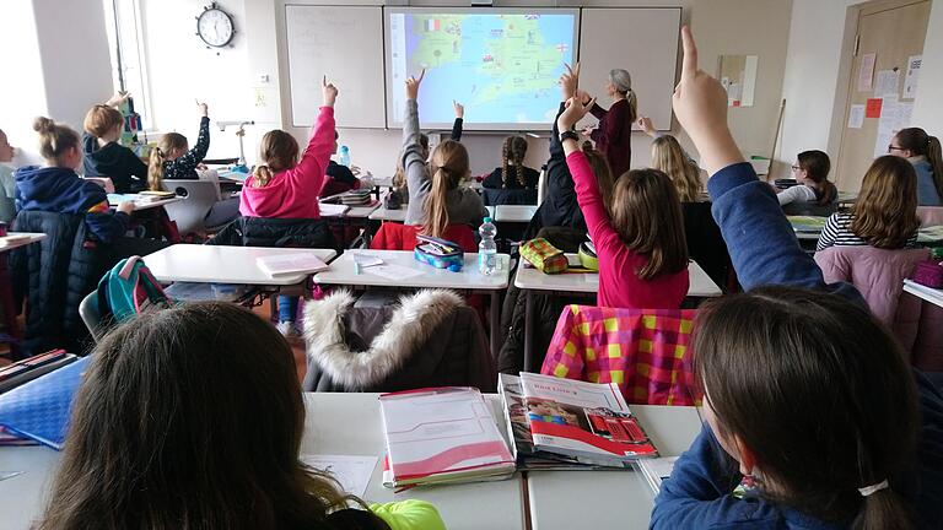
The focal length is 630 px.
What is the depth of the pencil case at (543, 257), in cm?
286.5
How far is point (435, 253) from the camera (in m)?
2.965
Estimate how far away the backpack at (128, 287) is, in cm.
207.6
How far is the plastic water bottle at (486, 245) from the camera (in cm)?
293.2
